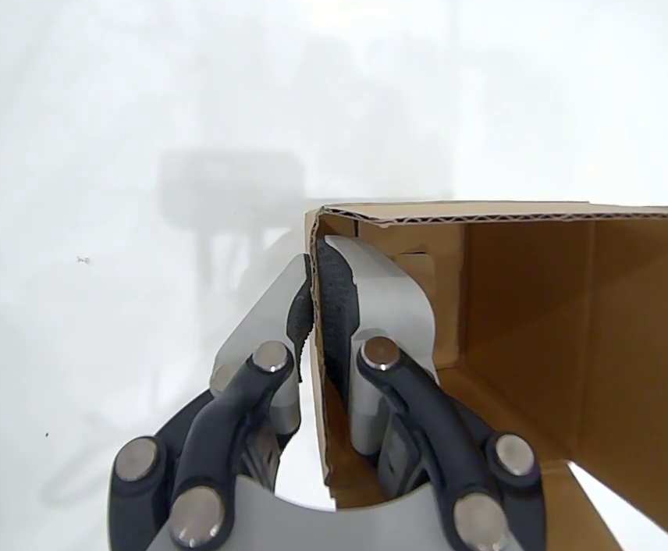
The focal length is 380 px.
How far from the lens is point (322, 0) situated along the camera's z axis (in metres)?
0.184

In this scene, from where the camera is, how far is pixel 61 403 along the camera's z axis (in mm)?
196

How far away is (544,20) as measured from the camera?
0.198 meters

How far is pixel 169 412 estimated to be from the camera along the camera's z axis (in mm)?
204

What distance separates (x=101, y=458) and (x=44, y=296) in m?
0.090

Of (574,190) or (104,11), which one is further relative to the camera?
(574,190)

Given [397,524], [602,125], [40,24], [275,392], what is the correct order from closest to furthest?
[397,524] → [275,392] → [40,24] → [602,125]

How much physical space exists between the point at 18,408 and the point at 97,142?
14.3 centimetres

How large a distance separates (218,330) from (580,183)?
0.749 feet

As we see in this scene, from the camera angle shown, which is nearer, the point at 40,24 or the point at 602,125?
the point at 40,24

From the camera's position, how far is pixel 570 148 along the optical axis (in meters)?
0.210

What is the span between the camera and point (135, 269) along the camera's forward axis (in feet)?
0.629

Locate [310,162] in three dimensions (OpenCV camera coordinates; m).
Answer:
(-0.013, -0.060, 0.195)

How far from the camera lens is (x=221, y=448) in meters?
0.068

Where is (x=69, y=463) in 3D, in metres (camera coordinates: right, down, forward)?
(-0.141, 0.099, 0.201)

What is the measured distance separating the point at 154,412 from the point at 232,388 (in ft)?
0.502

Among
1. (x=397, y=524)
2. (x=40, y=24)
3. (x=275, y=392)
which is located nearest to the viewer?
(x=397, y=524)

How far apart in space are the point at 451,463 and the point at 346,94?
0.183 meters

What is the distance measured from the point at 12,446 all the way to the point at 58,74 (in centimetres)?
19.2

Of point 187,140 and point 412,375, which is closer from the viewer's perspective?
point 412,375

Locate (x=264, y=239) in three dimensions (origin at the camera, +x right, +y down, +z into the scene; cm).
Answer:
(-3.7, -2.0, 19.8)

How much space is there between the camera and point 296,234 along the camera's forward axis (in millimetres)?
200

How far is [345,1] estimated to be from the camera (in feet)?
0.608
